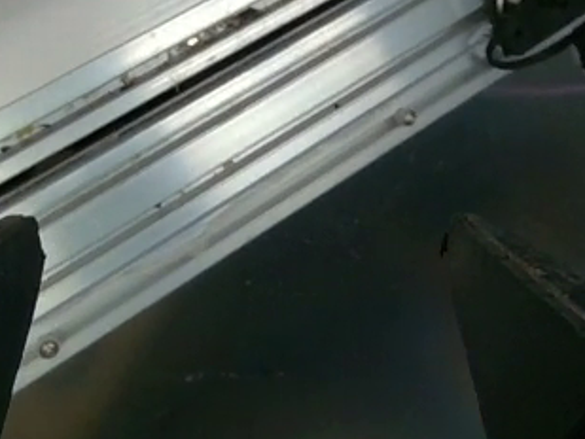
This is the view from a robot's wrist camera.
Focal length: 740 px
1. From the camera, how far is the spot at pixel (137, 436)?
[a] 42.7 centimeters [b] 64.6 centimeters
a
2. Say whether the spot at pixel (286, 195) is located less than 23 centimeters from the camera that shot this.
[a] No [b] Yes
a
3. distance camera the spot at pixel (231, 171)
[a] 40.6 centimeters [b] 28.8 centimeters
a
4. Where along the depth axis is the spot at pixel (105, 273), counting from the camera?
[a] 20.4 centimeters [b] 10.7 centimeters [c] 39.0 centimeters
c
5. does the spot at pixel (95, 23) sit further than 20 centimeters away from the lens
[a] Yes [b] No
a
